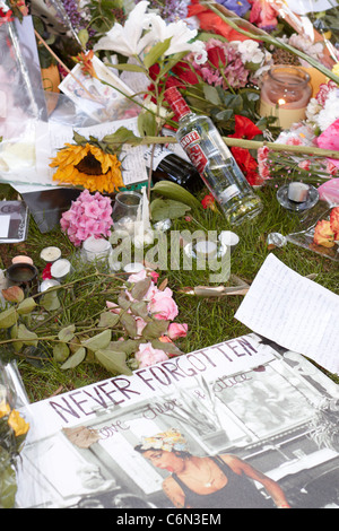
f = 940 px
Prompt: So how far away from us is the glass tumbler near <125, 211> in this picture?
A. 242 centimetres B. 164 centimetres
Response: B

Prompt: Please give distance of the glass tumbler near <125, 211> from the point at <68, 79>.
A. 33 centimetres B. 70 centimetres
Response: A

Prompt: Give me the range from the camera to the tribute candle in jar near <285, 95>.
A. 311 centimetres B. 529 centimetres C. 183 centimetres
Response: C

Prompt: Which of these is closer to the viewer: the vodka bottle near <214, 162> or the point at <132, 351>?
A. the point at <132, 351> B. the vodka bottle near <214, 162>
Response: A

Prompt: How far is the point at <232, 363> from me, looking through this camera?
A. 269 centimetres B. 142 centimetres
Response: B

